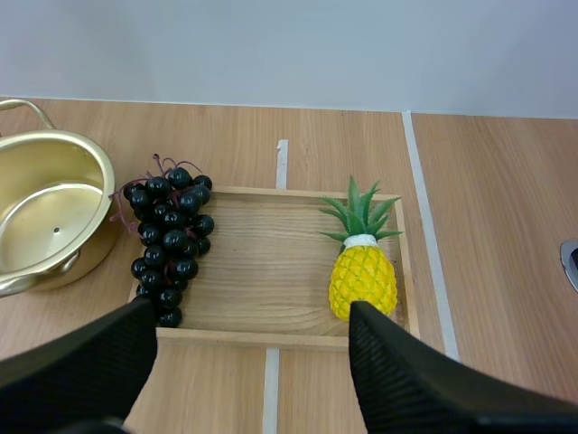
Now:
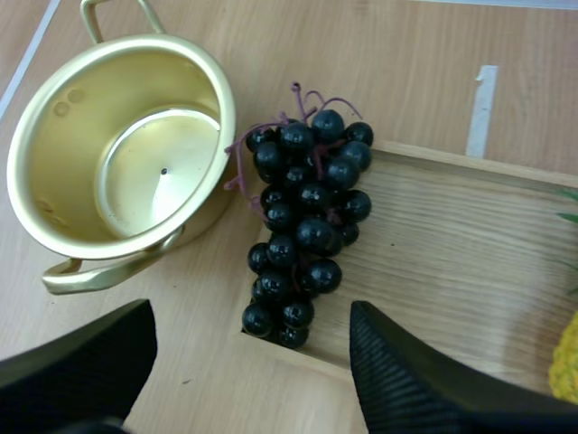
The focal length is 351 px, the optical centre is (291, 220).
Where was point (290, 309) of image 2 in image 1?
[164, 294]
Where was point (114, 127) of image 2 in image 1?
[10, 199]
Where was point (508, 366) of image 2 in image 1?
[314, 307]
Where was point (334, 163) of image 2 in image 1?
[183, 196]
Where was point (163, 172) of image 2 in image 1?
[56, 230]
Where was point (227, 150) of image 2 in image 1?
[110, 196]
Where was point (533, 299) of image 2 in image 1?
[321, 265]
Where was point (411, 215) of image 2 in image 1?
[244, 230]
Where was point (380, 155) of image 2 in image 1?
[221, 196]
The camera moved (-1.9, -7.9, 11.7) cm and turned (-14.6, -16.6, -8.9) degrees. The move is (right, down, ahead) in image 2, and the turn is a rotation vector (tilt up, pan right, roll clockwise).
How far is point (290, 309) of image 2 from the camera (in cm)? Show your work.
In image 1: (164, 294)
Lens distortion: small
With the camera's turn undone = (164, 294) rotated by (14.6, 16.6, 8.9) degrees = (270, 190)
Disparity in y = 190 - 309 = -119 px
Pixels from centre = 190 - 220 = -30 px
Depth = (focal length * move down - pixels from centre * move ahead) / disparity = (351 * (-7.9) - (-30) * 11.7) / (-119) = (-2772.9 - (-351)) / (-119) = -2421.9 / (-119) = 20.4 cm
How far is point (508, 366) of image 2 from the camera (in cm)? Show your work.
In image 1: (314, 307)
Lens distortion: small
With the camera's turn undone = (314, 307) rotated by (14.6, 16.6, 8.9) degrees = (411, 229)
Disparity in y = 229 - 366 = -137 px
Pixels from centre = 229 - 220 = 9 px
Depth = (focal length * move down - pixels from centre * move ahead) / disparity = (351 * (-7.9) - 9 * 11.7) / (-137) = (-2772.9 - 105.3) / (-137) = -2878.2 / (-137) = 21.0 cm
